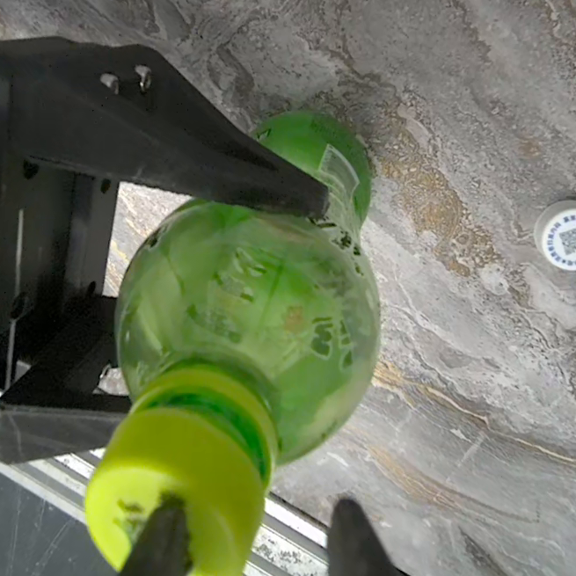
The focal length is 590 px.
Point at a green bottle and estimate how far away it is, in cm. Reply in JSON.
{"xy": [249, 305], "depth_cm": 13.1}
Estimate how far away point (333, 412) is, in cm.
13.7
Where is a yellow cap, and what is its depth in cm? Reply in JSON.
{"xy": [173, 455], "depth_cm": 9.5}
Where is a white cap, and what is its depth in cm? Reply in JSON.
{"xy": [572, 236], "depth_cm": 28.1}
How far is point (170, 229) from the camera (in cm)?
15.1
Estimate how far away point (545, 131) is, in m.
0.283
